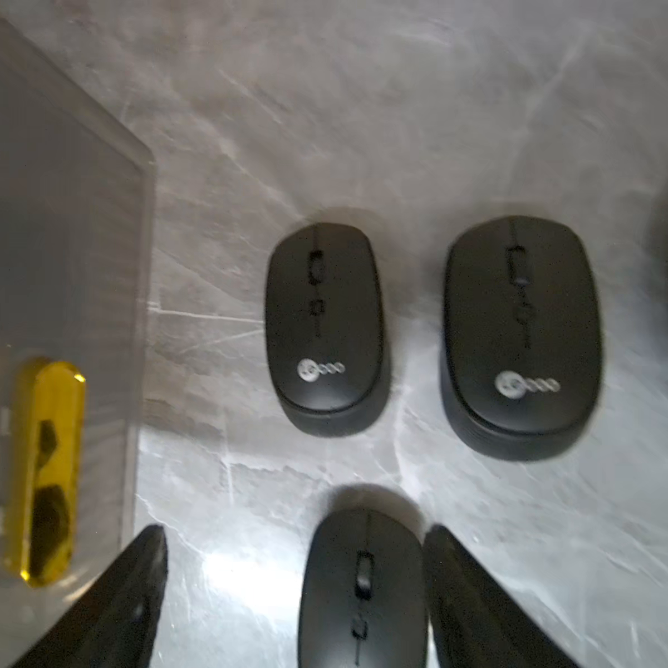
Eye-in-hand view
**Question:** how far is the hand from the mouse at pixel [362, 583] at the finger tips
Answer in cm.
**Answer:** Roughly 9.8cm

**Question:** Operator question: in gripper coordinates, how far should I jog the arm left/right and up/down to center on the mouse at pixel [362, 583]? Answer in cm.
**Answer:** Right: 3.1cm; down: 8.3cm

